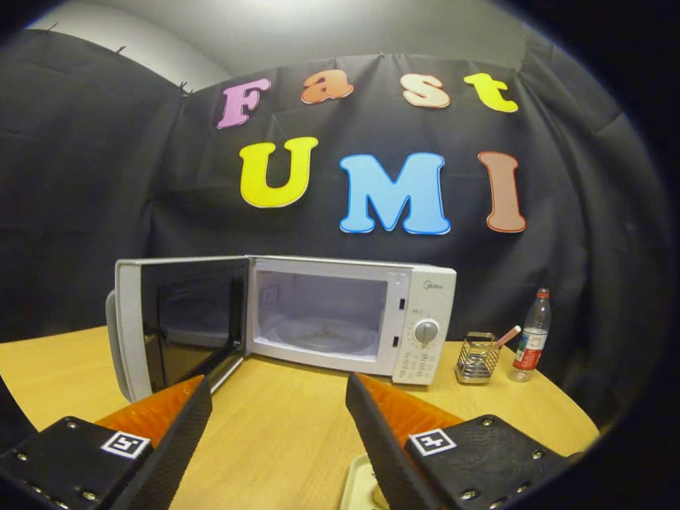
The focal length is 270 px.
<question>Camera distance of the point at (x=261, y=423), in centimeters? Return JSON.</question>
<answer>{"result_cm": 28.3}</answer>
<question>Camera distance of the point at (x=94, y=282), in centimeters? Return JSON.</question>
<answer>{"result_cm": 68.6}</answer>
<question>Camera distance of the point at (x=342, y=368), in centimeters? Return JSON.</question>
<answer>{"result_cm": 47.4}</answer>
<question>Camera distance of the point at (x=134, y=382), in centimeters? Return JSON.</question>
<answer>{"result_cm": 18.1}</answer>
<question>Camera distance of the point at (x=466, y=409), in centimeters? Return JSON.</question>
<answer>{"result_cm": 35.0}</answer>
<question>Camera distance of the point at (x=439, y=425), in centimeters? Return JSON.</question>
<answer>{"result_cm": 8.4}</answer>
